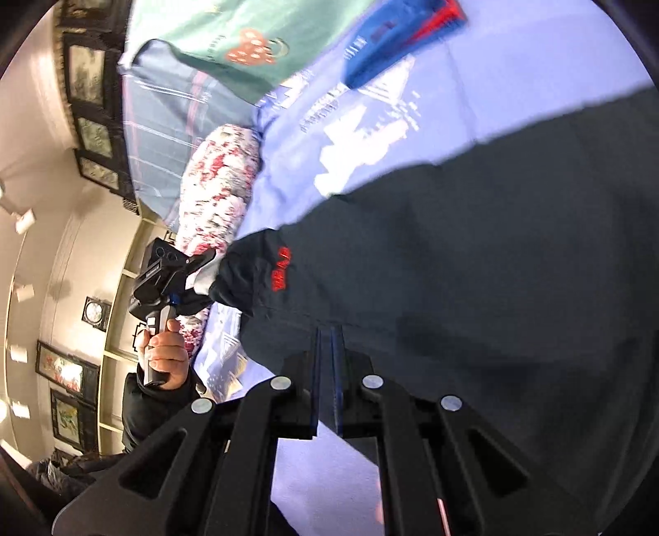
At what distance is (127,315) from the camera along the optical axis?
1869 millimetres

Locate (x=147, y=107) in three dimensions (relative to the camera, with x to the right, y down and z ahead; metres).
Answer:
(-0.697, -0.632, 0.647)

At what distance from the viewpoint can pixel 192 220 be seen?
693mm

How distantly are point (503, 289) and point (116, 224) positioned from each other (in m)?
2.84

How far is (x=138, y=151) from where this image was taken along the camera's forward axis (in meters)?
0.94

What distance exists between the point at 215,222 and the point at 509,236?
2.232ft

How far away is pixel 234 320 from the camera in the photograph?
1.580 ft

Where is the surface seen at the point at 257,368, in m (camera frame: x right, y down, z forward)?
(-0.095, 0.133, 0.320)

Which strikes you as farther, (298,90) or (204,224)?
(204,224)

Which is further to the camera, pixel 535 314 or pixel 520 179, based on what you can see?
pixel 520 179

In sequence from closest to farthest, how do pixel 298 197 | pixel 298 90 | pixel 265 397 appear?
pixel 265 397 → pixel 298 197 → pixel 298 90

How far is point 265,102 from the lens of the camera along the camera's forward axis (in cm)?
62.7

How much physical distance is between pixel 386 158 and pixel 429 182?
0.09 m

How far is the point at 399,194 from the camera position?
199 millimetres

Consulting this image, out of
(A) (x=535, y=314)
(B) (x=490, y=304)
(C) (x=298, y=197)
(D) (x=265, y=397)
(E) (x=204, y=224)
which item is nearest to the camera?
(D) (x=265, y=397)

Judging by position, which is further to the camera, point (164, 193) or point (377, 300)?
point (164, 193)

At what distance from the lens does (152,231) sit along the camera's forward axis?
82.72 inches

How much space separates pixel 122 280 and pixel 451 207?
8.783ft

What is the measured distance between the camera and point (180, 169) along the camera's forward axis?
108.6 centimetres

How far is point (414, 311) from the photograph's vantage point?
0.523 ft

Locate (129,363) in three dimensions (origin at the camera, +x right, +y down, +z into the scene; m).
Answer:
(-1.901, 0.893, 1.784)

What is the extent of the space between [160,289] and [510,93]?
1.544 ft

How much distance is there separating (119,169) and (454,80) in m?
2.13
